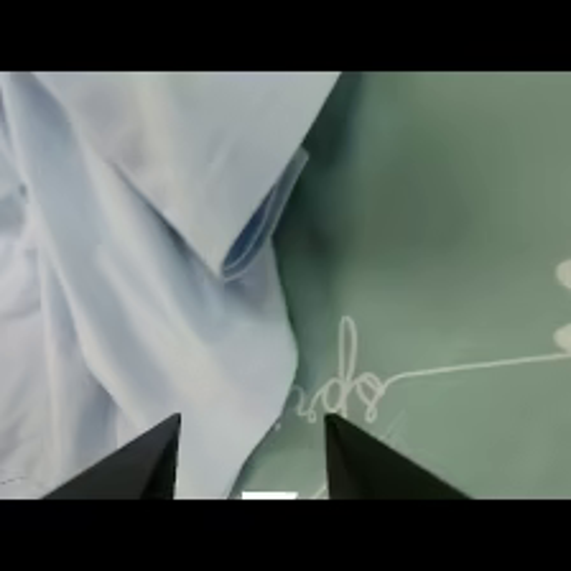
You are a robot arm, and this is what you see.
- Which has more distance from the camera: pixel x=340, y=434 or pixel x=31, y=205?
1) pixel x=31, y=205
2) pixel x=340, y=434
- 1)
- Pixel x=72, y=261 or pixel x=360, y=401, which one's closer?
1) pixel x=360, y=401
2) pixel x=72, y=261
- 1)
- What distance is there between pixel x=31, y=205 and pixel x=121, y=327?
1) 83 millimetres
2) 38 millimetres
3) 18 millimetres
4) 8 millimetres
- 1)
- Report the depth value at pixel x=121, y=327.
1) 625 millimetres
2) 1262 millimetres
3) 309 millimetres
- 3)
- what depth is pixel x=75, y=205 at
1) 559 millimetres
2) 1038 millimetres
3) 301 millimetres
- 3)
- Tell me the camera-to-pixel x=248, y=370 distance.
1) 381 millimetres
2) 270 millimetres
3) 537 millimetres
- 2)
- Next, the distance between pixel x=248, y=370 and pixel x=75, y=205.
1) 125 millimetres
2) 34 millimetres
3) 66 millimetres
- 1)
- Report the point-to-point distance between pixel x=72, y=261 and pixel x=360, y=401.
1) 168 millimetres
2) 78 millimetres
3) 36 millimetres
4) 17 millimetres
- 1)
